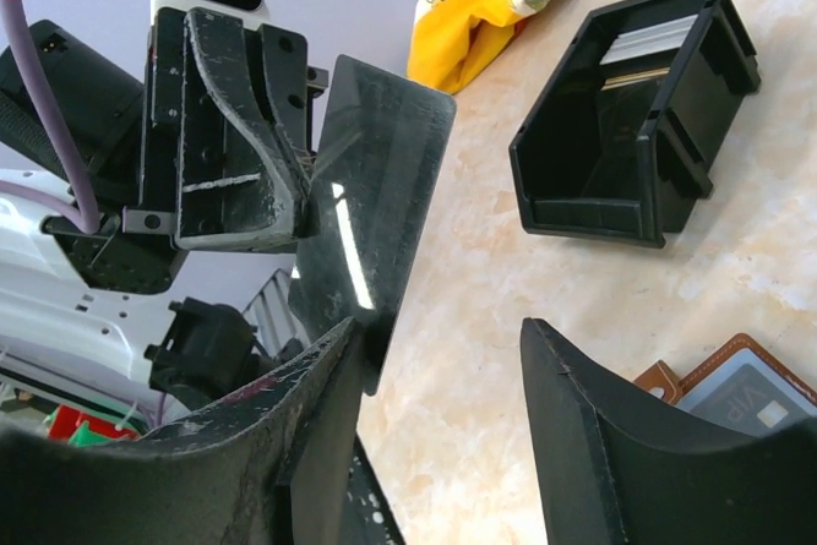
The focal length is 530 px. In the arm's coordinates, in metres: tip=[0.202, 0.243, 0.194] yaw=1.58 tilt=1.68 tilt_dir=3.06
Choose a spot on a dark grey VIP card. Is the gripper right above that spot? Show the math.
Dark grey VIP card: pixel (746, 404)
Spot straight below the gripper: (445, 327)
Offset right in the image ≈ 0.042 m
Offset up in the image ≈ 0.041 m, after correcting for the viewing angle (in raw pixels, the point is below the landing spot)
Image right, in the arm's axes = (cos(yaw), sin(yaw)) = (cos(1.58), sin(1.58)) = (-0.009, 1.000)
Image up, in the arm's axes = (-sin(yaw), cos(yaw)) = (-1.000, -0.009)
Move = offset right × image right + offset up × image up = 0.042 × (-0.009, 1.000) + 0.041 × (-1.000, -0.009) = (-0.041, 0.042) m
Target = tip + move = (0.202, 0.243) + (-0.041, 0.042) = (0.161, 0.285) m
Distance to move = √((-0.041)² + 0.042²) = 0.059 m
Lined up (within 0.02 m)? 0.059 ≥ 0.02, so no
